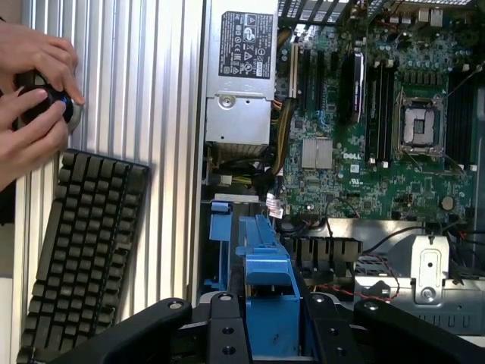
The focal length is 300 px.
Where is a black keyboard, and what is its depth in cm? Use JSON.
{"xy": [89, 238], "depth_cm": 42.1}
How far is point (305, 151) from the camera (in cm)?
43.6
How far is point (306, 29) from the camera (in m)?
0.443
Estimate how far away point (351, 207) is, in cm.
44.8
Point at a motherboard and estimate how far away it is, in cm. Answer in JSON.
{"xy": [396, 157], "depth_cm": 44.9}
